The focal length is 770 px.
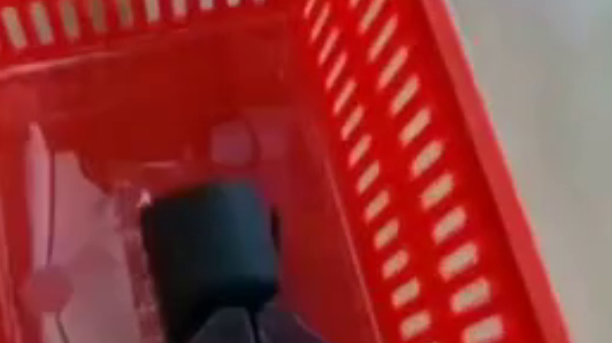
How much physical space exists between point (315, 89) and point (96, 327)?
0.081m

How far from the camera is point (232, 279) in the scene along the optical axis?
0.148 m

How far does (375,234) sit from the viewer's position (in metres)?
0.183

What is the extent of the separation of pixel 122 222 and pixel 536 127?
10.9cm

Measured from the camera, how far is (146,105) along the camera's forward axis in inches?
7.71

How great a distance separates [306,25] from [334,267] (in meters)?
0.062

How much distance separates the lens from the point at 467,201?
0.479ft

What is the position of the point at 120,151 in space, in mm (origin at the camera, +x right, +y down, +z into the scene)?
(-47, -5, 191)

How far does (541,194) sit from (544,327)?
0.254 ft

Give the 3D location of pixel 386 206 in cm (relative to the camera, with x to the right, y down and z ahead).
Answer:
(1.7, 0.8, 17.6)

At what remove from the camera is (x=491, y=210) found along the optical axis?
14.1cm

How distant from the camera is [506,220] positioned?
13.8 cm

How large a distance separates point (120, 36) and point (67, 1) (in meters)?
0.018

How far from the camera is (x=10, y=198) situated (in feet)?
0.598

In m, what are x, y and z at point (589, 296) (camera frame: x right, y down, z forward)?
(0.066, 0.030, 0.196)

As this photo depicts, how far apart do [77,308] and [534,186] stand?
0.117 m

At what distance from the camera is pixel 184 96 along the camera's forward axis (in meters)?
0.198

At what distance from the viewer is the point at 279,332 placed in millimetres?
93
